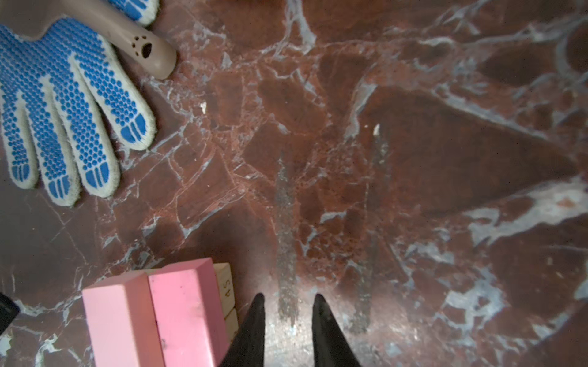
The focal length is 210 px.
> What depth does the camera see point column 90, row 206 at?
~14.9 centimetres
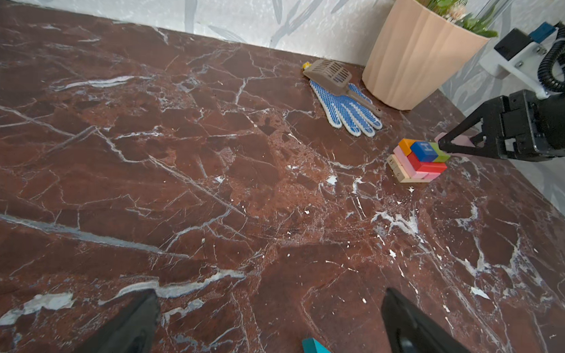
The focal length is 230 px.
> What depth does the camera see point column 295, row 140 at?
~38.6 centimetres
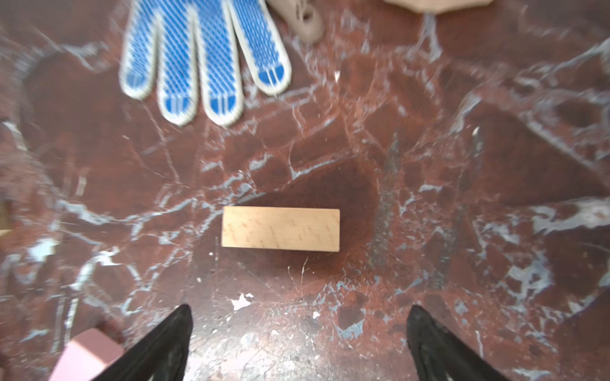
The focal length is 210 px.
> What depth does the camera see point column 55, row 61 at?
~17.7 centimetres
